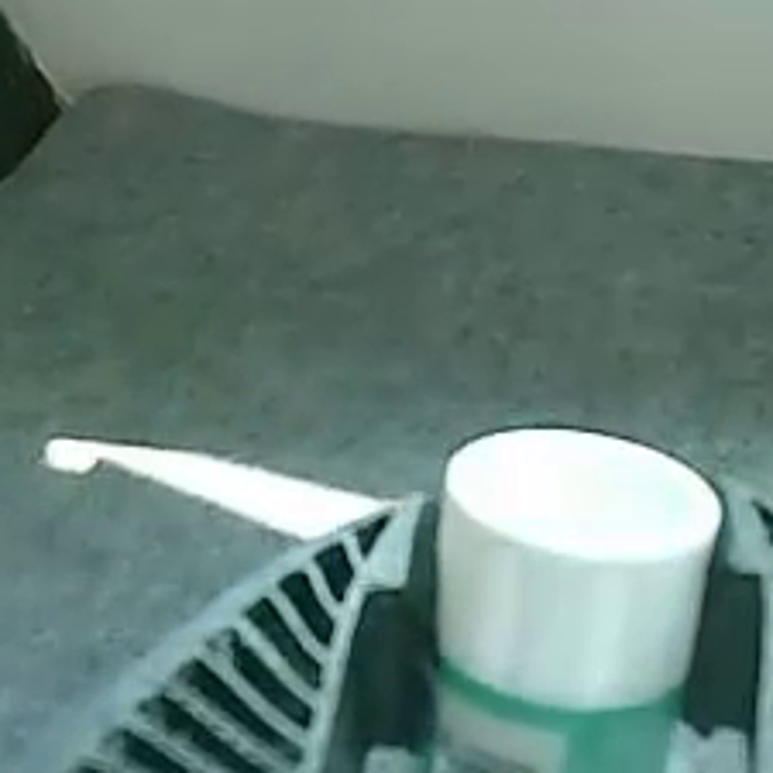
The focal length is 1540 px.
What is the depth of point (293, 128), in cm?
68.1
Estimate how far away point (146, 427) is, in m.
0.57
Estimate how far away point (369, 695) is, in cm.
11.5
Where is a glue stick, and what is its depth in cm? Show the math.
Pixel: (575, 537)
Endpoints: (432, 743), (660, 771)
Size in the image = √((660 − 432)² + (771 − 743)²) = 230 px
Physical size ≈ 1.8 cm
Distance from the camera = focal length × physical size / size in the image = 1540 × 1.8 / 230 = 12.1 cm
